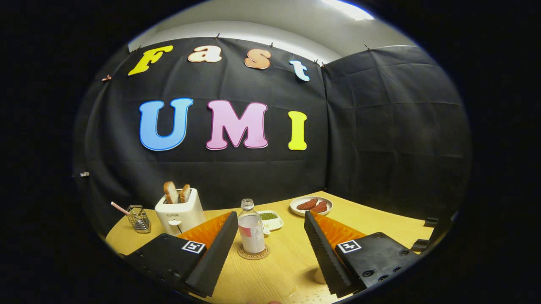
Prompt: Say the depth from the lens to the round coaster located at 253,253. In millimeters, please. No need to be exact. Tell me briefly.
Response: The round coaster located at 253,253 sits about 249 millimetres away.

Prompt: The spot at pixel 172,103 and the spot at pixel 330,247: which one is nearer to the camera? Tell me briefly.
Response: That would be the spot at pixel 330,247.

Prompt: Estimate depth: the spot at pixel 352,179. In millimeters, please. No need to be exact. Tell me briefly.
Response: About 952 millimetres.

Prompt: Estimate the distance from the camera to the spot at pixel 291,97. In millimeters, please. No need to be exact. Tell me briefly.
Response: 932 millimetres, roughly.

